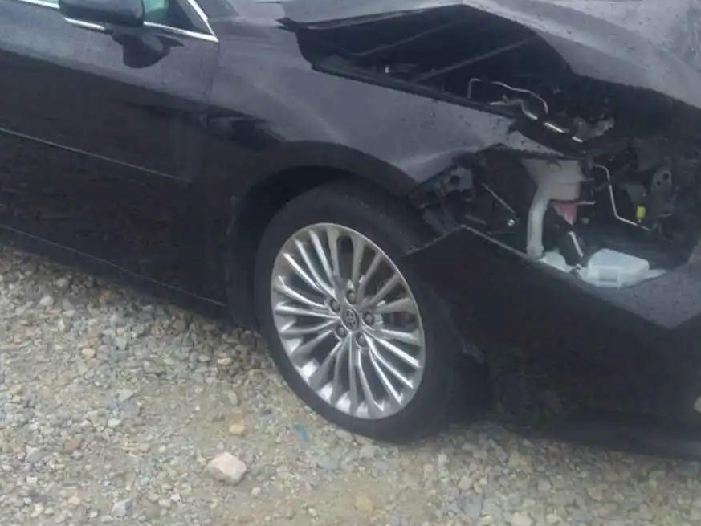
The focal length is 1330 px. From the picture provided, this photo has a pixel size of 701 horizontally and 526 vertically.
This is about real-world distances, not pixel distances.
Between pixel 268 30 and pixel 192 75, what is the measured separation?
0.27m

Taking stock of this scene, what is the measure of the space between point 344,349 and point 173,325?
0.96 meters

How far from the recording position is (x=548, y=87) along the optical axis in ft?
11.6

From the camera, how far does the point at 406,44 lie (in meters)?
3.58

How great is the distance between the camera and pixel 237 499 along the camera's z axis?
3.65 metres

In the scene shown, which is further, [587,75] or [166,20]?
[166,20]

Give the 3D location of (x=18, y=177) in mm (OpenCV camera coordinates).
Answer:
(-1128, -292, 4479)

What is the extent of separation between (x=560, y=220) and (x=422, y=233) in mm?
363

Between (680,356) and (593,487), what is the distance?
1.97ft

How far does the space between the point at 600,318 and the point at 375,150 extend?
75 cm

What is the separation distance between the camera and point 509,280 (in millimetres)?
3324

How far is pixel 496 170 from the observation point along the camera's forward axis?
3406mm

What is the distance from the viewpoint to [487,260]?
3342mm

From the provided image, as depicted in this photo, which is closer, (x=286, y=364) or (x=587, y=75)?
(x=587, y=75)

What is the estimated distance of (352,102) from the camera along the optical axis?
3613mm

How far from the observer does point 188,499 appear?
3.65 m

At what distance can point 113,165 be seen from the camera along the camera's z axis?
4165mm

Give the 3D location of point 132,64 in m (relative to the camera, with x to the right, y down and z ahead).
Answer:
(-0.67, -0.61, 4.05)

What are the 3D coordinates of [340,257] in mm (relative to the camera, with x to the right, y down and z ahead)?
(-30, -17, 3752)

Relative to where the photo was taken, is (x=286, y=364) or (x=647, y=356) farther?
(x=286, y=364)

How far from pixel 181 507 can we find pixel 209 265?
0.79 m
